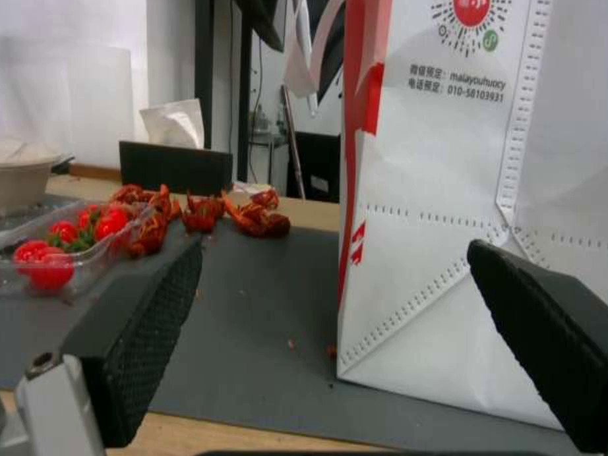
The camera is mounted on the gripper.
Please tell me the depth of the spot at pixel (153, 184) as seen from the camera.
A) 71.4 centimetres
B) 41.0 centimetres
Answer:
A) 71.4 centimetres
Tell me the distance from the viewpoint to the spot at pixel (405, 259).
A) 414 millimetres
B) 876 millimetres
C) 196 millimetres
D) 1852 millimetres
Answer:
C) 196 millimetres
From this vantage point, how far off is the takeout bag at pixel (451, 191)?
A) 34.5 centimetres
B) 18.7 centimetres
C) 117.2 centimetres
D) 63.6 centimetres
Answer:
B) 18.7 centimetres
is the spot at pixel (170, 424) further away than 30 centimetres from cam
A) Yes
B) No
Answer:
B) No
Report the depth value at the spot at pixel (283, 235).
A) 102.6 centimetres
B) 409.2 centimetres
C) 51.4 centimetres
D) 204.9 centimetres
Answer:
C) 51.4 centimetres
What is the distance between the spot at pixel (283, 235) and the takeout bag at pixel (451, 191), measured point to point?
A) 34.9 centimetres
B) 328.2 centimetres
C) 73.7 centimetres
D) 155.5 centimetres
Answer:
A) 34.9 centimetres
